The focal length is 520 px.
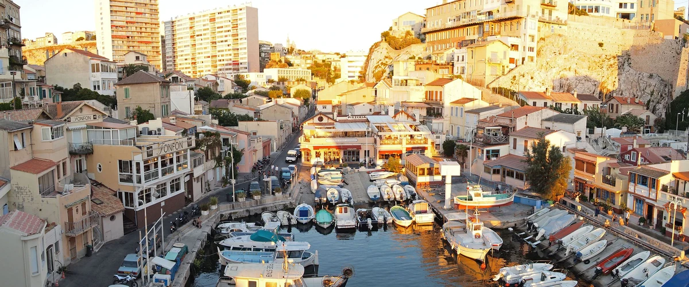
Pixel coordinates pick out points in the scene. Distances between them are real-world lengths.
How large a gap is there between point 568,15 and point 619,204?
53.2 metres

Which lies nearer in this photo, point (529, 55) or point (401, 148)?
point (401, 148)

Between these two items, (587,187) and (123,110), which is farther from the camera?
(123,110)

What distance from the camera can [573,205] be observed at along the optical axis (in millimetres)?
31219

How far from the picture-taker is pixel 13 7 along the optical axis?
45.0 meters

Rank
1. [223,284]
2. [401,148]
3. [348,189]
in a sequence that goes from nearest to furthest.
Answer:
[223,284] < [348,189] < [401,148]

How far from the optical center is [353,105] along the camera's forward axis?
69.6 meters

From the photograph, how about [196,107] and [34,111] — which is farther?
[196,107]

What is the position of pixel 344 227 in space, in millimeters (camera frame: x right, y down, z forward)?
(-17, 5067, 31672)

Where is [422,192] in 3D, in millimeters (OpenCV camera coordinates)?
(5773, 3574, 38469)

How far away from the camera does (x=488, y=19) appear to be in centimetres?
7262

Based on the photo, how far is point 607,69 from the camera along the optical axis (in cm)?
7031

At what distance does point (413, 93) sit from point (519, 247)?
1416 inches

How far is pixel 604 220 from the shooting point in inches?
1101

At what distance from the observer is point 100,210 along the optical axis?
80.9 ft

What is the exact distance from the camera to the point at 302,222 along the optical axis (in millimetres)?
32156

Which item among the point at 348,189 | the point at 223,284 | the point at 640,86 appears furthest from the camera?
the point at 640,86

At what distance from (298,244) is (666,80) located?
57.5 meters

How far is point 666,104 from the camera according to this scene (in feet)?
195

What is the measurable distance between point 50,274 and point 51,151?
648 centimetres

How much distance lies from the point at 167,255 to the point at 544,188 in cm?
2242

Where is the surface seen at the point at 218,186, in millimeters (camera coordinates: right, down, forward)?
(-9065, 3118, 37562)

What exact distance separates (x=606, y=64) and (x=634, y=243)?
175 ft
